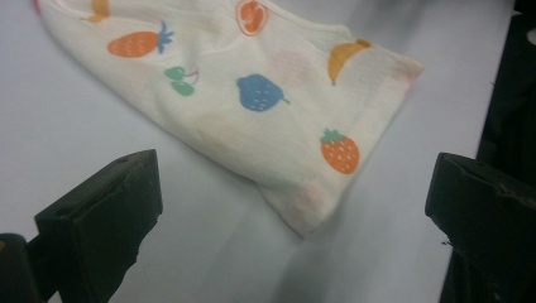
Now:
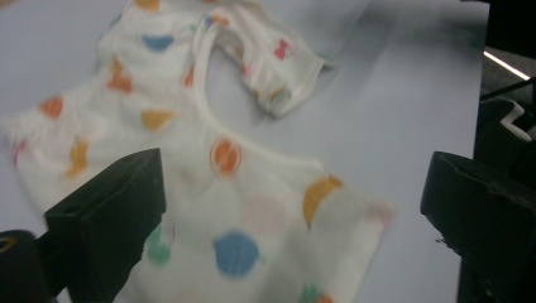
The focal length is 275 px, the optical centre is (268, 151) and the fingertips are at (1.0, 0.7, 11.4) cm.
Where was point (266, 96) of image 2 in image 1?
out of view
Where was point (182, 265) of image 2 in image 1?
[206, 98]
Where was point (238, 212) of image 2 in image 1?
[262, 63]
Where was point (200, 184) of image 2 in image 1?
[225, 36]
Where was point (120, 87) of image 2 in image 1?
out of view
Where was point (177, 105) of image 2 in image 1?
out of view
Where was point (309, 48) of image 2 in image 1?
out of view
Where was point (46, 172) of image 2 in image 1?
[68, 14]
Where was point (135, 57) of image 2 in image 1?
out of view
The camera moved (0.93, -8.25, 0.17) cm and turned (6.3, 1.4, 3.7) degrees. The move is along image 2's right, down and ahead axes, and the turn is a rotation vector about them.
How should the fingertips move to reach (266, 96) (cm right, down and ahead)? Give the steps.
Match in image 1: out of view, so can't triangulate
Depth by eye ≈ 25.3 cm
Right of the camera = (x - centre x) · depth / focal length = (266 - 268) · 25.3 / 275 = -0.2 cm
Down from the camera = (y - centre y) · depth / focal length = (96 - 151) · 25.3 / 275 = -5.1 cm
Offset = (right, down, depth) - fingertips = (-0.2, -5.1, 25.3) - (1.0, 0.7, 11.4) = (-1.2, -5.8, 13.9) cm
Between the fingers? no
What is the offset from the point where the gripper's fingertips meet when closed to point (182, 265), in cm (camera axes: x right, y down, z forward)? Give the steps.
Match in image 1: (206, 98)
Lens distortion: small
Without the rotation = (206, 98) rotated by (-6.3, -1.4, -3.7) degrees = (198, 133)
Disparity in y = 133 - 265 = -132 px
Pixels from centre = 133 - 151 = -18 px
Depth = (focal length · move down - pixels from centre · move ahead) / disparity = (275 · (-8.25) - (-18) · 0.17) / (-132) = (-2268.75 - (-3.06)) / (-132) = -2265.69 / (-132) = 17.2 cm
Right of the camera = (x - centre x) · depth / focal length = (182 - 268) · 17.2 / 275 = -5.4 cm
Down from the camera = (y - centre y) · depth / focal length = (265 - 151) · 17.2 / 275 = 7.1 cm
Offset = (right, down, depth) - fingertips = (-5.4, 7.1, 17.2) - (1.0, 0.7, 11.4) = (-6.4, 6.4, 5.8) cm
Between the fingers? no
